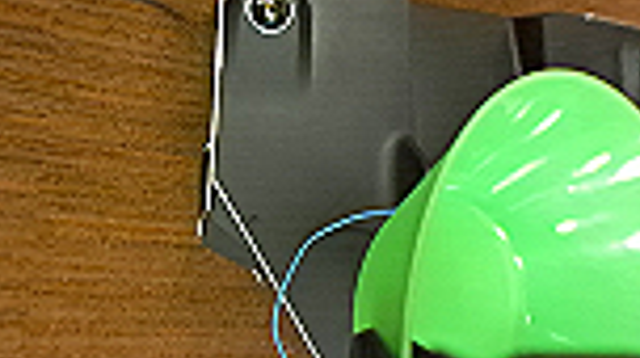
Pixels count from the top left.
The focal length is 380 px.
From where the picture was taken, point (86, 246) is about 640 mm away.
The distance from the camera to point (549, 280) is 188 mm.
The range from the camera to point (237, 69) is 423 mm.
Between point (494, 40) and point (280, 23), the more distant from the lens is point (494, 40).
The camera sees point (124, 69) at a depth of 641 mm.
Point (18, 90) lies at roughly 611 mm from the camera.
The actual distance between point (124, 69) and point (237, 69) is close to 331 mm.
